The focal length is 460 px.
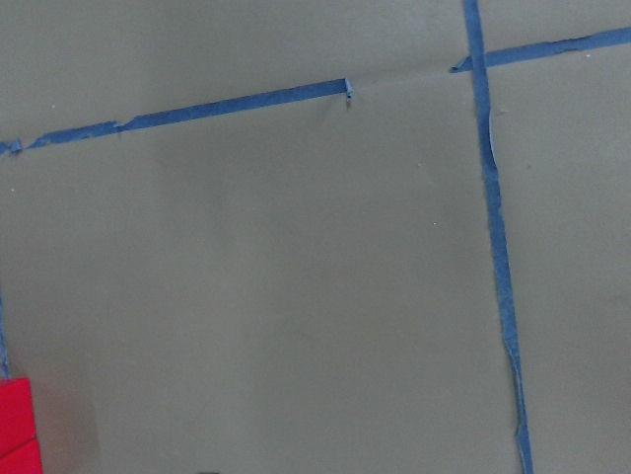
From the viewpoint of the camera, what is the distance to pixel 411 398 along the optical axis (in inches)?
12.73

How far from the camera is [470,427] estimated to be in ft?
1.039

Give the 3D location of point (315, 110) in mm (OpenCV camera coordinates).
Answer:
(-1, -92, 333)

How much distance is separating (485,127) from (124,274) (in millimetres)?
291

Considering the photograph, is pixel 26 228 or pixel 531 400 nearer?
pixel 531 400

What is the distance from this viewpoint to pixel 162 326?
35.4 cm

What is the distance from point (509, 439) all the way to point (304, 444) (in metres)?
0.144

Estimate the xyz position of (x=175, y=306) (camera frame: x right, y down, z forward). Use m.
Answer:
(-0.109, 0.055, 0.352)

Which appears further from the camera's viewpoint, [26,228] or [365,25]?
[26,228]

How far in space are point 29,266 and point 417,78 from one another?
33.9cm

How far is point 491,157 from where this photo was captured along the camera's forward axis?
0.313 metres

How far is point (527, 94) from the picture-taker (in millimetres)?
309

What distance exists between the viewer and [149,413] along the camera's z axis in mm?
356

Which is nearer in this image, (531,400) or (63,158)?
(531,400)

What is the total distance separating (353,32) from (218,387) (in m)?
0.282

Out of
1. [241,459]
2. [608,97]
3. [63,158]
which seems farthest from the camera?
[63,158]

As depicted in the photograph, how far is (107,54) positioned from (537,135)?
1.076 ft

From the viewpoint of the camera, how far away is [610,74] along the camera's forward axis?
300 mm

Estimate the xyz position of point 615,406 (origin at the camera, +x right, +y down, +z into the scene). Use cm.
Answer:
(19.9, 11.3, 30.2)

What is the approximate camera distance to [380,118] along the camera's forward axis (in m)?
0.326

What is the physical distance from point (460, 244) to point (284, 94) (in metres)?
0.167

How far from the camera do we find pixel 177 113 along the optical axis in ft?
1.151

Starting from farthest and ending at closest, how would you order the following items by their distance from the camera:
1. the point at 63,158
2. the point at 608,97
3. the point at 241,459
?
the point at 63,158
the point at 241,459
the point at 608,97
